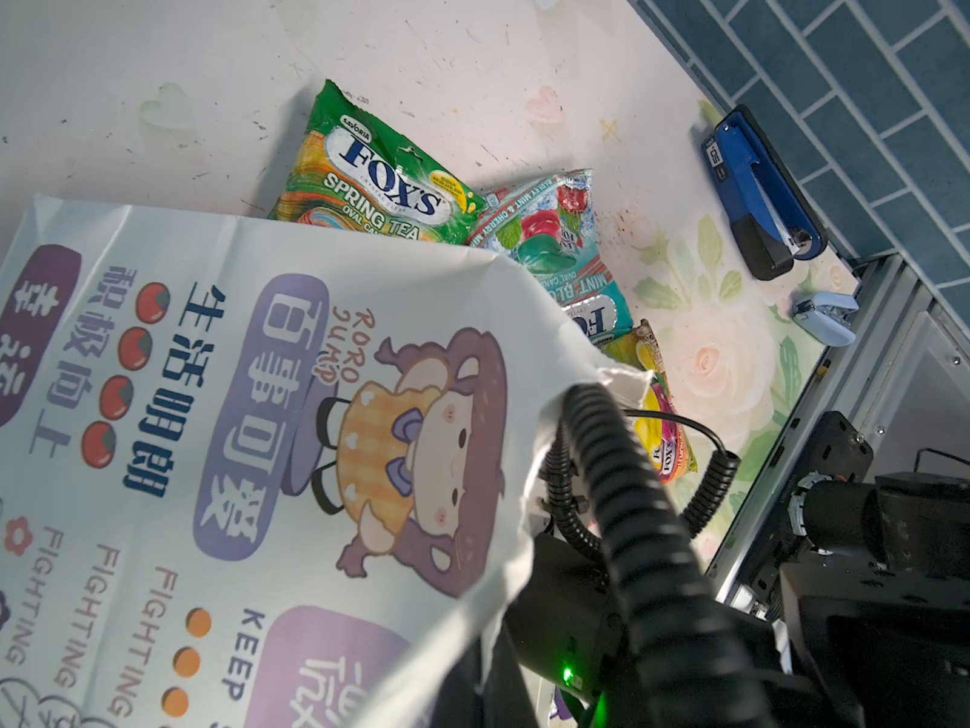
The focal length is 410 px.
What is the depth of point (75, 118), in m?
0.27
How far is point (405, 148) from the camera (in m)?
0.29
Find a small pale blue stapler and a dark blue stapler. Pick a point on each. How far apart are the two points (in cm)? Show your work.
Small pale blue stapler: at (825, 311), depth ≈ 42.1 cm
Dark blue stapler: at (759, 188), depth ≈ 40.1 cm
Offset across the image ≈ 13.5 cm
Depth offset = 42.1 - 40.1 = 2.0 cm
Total distance = √(offset across the image² + depth offset²) = √(13.5² + 2.0²) = 13.6 cm
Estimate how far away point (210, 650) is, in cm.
12.6
